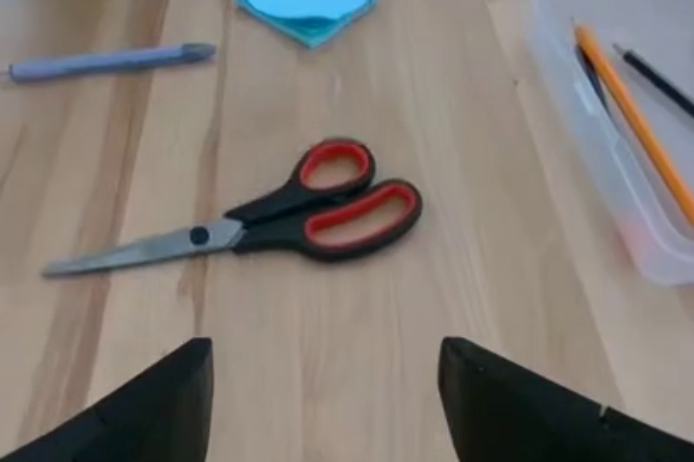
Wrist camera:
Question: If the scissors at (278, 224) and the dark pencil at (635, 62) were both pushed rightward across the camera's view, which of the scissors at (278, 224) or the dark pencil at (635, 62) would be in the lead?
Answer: the dark pencil

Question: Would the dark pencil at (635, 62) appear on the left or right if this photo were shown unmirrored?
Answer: right

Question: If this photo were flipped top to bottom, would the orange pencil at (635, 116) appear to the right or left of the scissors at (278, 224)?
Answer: right

